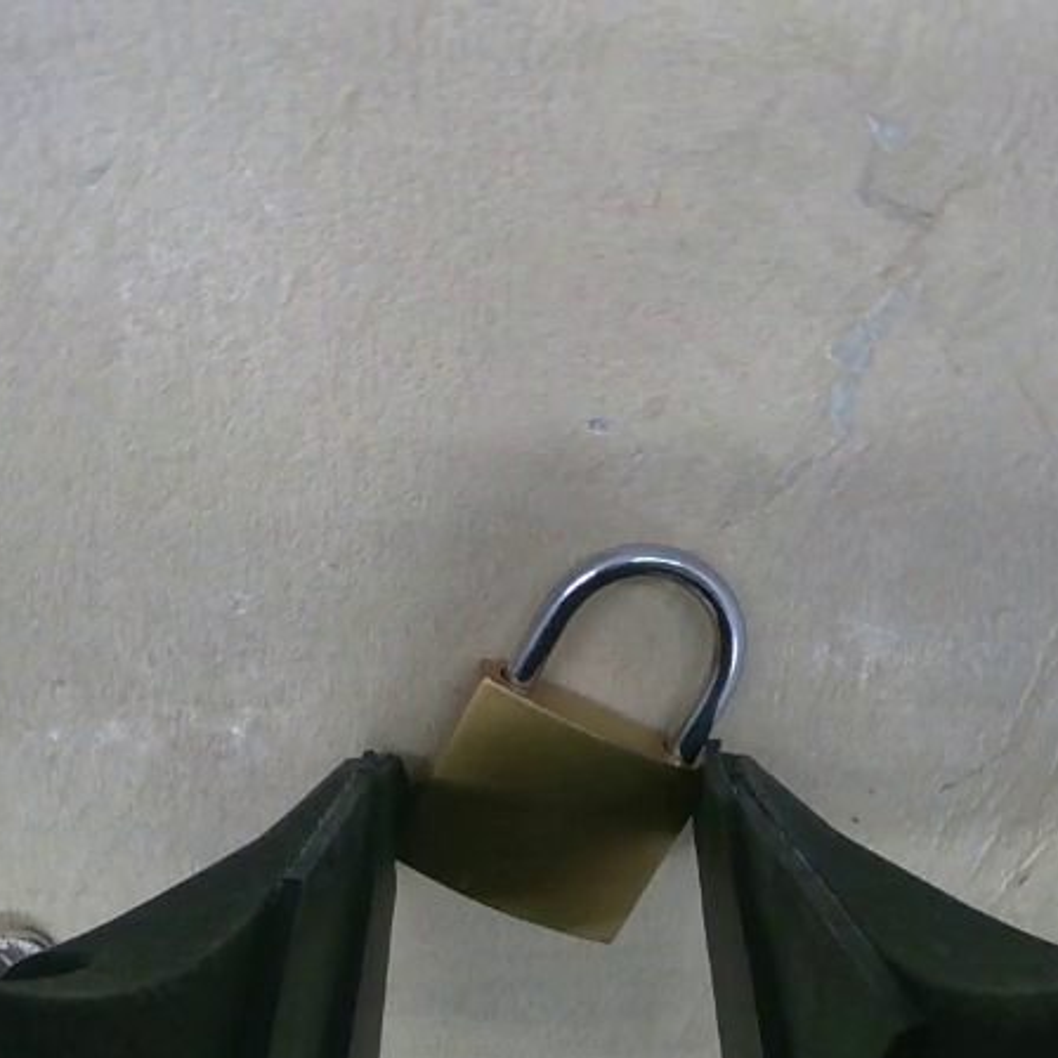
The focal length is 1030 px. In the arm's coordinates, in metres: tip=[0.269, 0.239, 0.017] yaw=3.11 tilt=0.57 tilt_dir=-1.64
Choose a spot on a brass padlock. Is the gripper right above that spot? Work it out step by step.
Brass padlock: at (558, 792)
Where the gripper would land: (553, 762)
Offset right in the picture ≈ 0.000 m
Offset up in the picture ≈ -0.002 m
Picture right, in the arm's axes = (cos(yaw), sin(yaw)) = (cos(3.11), sin(3.11)) = (-1.000, 0.032)
Picture up, in the arm's axes = (-sin(yaw), cos(yaw)) = (-0.032, -1.000)
Move = offset right * picture right + offset up * picture up = 0.000 * (-1.000, 0.032) + (-0.002) * (-0.032, -1.000) = (0.000, 0.002) m
Goal = tip + move = (0.269, 0.239) + (0.000, 0.002) = (0.269, 0.241) m
Distance to move = sqrt(0.000^2 + 0.002^2) = 0.002 m
Lined up (within 0.02 m)? 0.002 < 0.02, so yes
